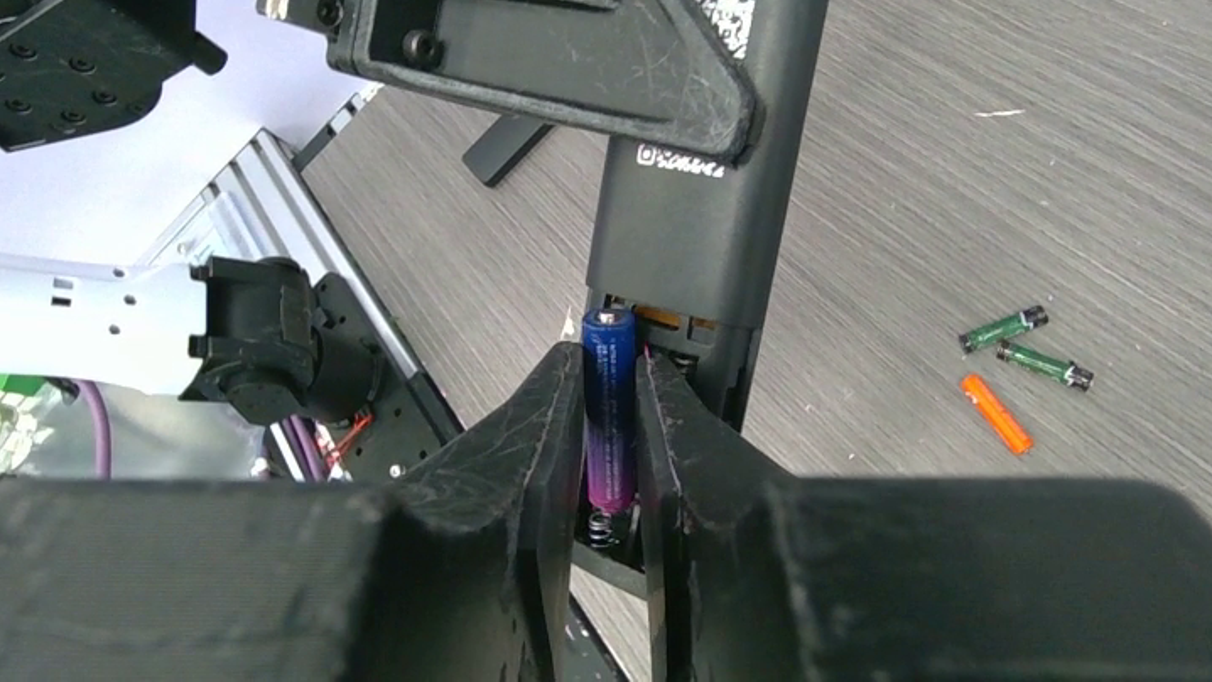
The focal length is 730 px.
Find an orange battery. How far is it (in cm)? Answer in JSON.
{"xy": [998, 416], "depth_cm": 36.0}
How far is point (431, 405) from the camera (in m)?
0.51
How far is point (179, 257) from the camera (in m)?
0.69
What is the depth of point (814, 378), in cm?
41.1
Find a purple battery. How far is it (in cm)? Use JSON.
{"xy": [610, 323], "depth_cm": 13.7}
